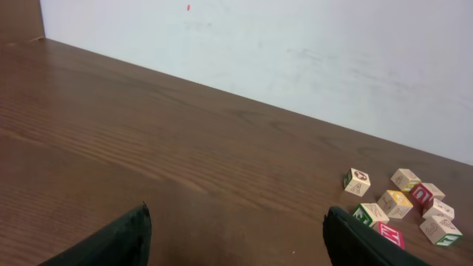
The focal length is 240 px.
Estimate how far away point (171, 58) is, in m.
0.583
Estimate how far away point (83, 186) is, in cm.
27.9
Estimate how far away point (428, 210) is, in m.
0.380
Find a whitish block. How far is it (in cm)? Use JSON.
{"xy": [439, 229], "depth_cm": 34.0}
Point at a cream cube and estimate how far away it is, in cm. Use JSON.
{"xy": [395, 204], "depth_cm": 35.8}
